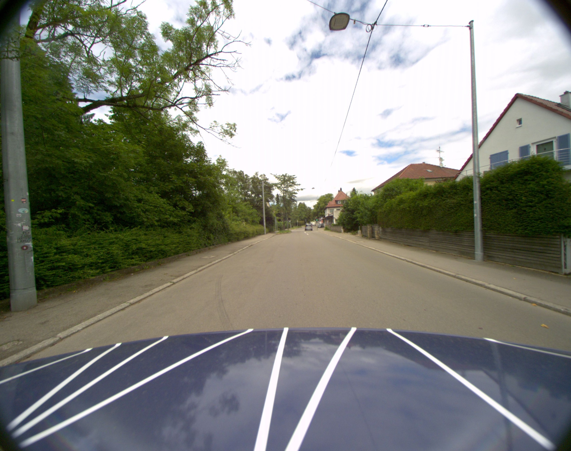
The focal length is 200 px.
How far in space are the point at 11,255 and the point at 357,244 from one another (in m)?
15.2

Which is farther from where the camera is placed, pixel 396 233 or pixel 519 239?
pixel 396 233

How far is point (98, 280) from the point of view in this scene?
5.78 metres

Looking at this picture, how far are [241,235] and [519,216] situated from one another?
18090 mm

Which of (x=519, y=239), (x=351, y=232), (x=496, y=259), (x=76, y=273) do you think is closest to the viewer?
(x=76, y=273)

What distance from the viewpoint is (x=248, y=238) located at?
920 inches

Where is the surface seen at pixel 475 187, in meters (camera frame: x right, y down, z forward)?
(6.52, -1.38, 6.92)

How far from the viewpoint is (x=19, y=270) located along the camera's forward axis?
12.5ft

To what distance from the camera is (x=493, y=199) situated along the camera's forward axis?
6.41 m

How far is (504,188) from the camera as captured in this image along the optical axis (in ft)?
20.0

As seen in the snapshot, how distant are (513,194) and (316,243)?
10.7 m

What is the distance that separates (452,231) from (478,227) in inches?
53.6

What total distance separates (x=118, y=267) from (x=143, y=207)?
8.37 feet

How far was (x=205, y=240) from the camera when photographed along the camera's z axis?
1261 cm

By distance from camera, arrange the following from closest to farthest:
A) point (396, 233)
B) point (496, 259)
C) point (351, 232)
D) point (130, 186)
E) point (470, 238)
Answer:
point (496, 259)
point (470, 238)
point (130, 186)
point (396, 233)
point (351, 232)

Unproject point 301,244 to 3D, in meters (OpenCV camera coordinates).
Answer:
(1.16, 1.27, 15.49)

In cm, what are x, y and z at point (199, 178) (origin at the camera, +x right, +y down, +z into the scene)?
(-452, -254, 1037)

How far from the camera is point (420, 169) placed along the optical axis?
30.9 metres

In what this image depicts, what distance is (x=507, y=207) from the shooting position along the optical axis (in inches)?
236

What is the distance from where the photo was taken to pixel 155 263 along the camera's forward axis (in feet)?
26.7

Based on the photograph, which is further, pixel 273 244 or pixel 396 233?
pixel 273 244

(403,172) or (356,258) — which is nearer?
(356,258)

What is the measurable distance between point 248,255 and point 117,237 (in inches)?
236
